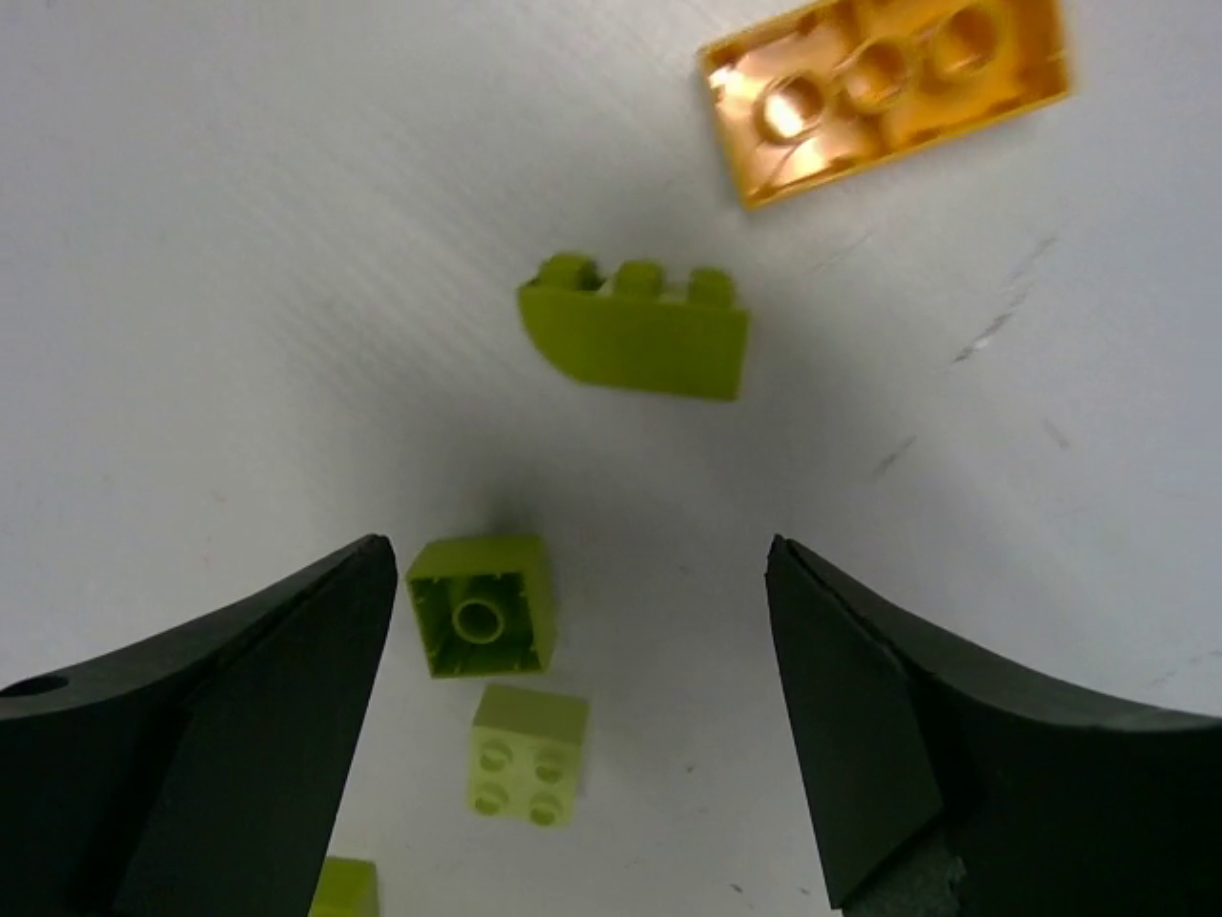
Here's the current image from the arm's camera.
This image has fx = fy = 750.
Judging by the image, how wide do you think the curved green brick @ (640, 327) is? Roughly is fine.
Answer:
That'd be about 3 centimeters.
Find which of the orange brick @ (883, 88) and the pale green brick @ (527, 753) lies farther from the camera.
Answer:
The pale green brick lies farther out.
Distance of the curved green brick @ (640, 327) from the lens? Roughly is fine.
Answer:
I'd estimate 15 centimeters.
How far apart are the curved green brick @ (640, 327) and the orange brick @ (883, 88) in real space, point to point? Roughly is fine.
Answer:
Somewhere around 6 centimeters.
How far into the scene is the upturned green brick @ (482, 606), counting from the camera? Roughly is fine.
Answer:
About 20 centimeters from the camera.
